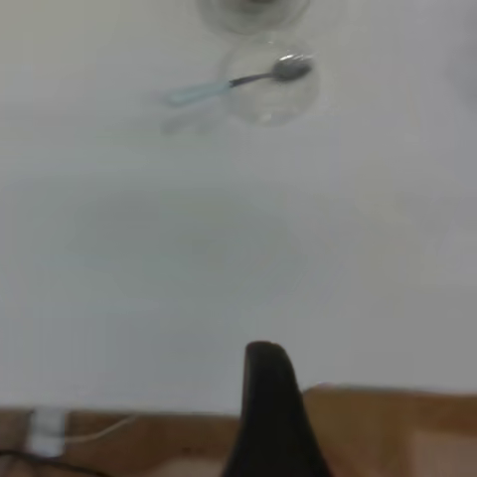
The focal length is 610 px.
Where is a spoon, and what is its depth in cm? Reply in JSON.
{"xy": [289, 69], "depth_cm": 55.4}
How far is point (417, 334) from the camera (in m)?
0.472
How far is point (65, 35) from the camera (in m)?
0.568
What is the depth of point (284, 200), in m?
0.510
